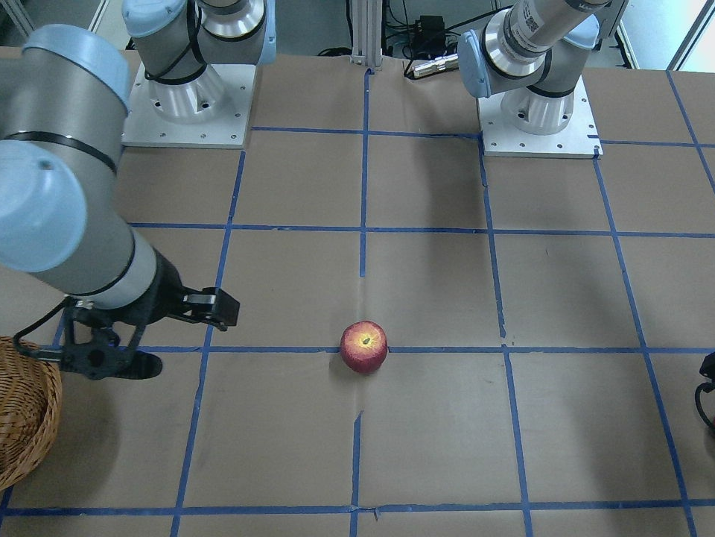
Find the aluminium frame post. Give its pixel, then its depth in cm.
(366, 16), 109.2 cm
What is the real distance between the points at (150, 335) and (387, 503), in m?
0.464
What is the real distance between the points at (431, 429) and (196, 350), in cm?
39.6
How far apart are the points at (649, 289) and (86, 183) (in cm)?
88.4
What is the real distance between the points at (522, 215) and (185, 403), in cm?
67.7
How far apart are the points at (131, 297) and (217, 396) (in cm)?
39.7
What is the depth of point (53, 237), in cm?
33.9
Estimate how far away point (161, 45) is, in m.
0.918
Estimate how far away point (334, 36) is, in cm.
227.5
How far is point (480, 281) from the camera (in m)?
0.931
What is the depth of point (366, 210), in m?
0.990
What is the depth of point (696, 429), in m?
0.810
